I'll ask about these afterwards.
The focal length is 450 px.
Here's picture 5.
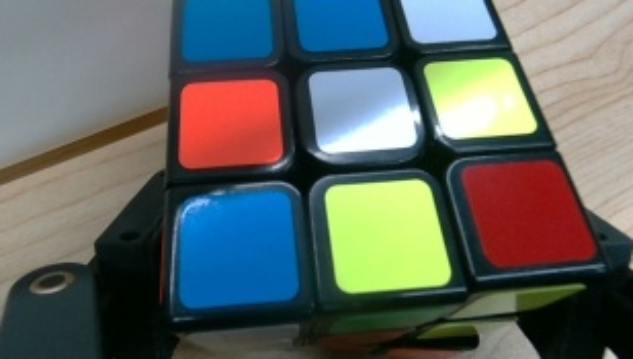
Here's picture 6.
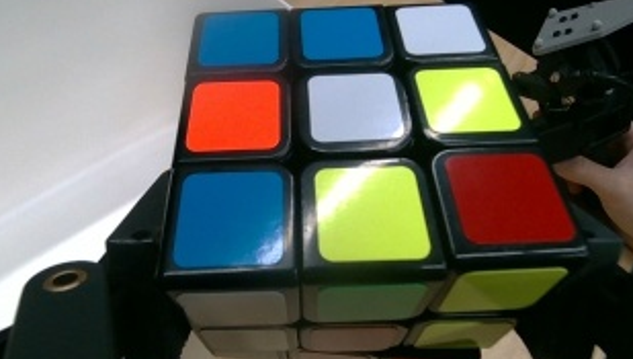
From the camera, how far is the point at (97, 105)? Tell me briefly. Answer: About 28.4 centimetres from the camera.
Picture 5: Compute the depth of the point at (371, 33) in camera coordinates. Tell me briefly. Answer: About 7.1 centimetres from the camera.
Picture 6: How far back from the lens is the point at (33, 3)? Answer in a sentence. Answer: That's 21.6 centimetres.
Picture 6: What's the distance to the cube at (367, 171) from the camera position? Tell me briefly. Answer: Roughly 7.3 centimetres.
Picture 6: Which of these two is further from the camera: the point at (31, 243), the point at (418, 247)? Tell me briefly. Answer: the point at (31, 243)
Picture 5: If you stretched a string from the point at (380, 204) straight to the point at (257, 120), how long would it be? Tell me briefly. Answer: Somewhere around 2.1 centimetres.
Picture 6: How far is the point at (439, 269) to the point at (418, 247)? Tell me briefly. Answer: Estimated: 0.4 centimetres.
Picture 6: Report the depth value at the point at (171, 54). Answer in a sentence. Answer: I'd estimate 29.4 centimetres.
